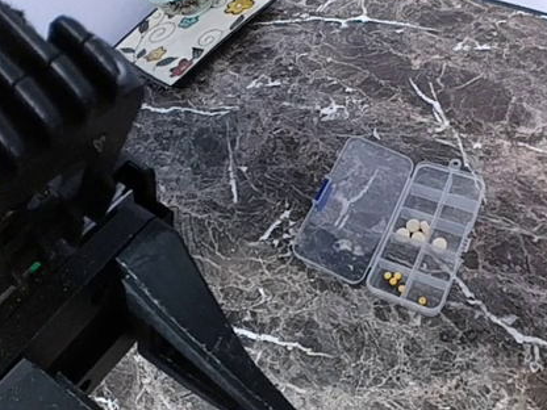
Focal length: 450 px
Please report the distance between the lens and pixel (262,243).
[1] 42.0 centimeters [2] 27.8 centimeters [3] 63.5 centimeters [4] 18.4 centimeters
[1] 42.0 centimeters
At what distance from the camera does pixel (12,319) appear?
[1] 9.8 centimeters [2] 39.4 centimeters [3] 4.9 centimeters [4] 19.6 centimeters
[1] 9.8 centimeters
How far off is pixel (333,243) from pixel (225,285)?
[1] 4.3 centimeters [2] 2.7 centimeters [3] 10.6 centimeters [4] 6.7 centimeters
[3] 10.6 centimeters
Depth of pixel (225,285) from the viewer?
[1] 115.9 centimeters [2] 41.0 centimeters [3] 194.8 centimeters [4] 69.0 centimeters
[2] 41.0 centimeters
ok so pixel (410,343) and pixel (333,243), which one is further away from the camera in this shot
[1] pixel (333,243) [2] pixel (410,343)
[1] pixel (333,243)
